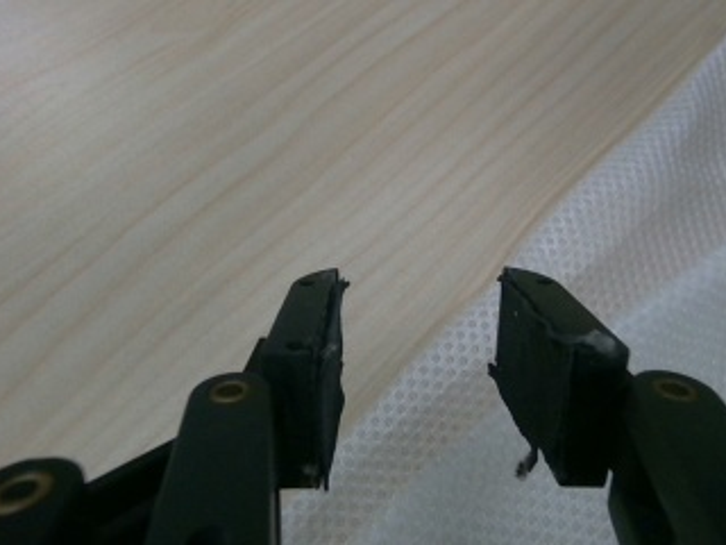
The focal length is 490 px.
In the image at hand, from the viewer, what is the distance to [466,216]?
173 mm

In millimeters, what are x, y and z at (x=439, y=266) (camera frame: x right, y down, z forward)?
(26, -2, 167)

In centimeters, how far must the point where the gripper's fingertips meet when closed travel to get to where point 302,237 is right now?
6.9

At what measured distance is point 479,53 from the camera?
0.196 m

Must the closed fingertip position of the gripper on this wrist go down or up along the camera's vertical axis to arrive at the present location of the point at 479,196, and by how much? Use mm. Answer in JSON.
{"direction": "up", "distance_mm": 35}

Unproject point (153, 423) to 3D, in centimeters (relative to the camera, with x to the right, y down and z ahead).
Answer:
(-6.3, 4.5, 15.0)

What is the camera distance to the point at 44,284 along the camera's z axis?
0.533 feet

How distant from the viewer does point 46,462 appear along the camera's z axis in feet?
0.203

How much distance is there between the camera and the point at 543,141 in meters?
0.183

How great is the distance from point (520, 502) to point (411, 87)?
0.150 meters

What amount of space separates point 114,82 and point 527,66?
0.160 metres

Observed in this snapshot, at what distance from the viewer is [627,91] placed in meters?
0.191

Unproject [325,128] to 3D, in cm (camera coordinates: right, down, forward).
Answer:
(-1.4, -5.3, 18.3)

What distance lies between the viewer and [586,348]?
68 mm

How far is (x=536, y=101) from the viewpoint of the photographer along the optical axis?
0.620ft

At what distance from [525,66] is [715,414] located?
16.9 centimetres

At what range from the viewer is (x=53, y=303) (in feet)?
0.527

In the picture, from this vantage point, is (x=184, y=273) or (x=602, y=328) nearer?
(x=602, y=328)

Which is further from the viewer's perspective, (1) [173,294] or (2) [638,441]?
(1) [173,294]

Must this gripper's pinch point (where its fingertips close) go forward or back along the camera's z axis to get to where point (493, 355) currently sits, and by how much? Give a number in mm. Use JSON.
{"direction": "forward", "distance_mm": 44}

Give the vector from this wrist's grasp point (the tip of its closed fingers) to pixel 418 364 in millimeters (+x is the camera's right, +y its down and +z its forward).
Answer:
(4, 22, 43)

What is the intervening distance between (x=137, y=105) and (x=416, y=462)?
0.522ft

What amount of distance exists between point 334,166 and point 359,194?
0.046 ft
